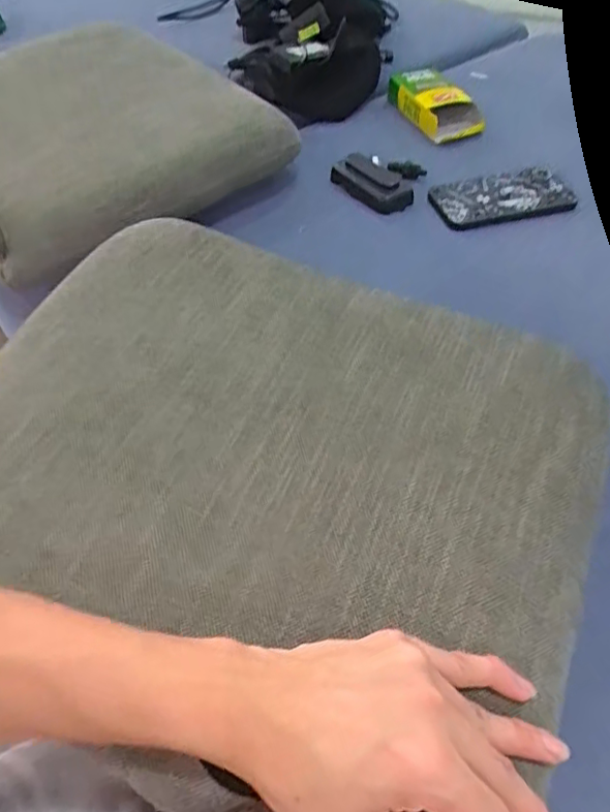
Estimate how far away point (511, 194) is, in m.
0.683
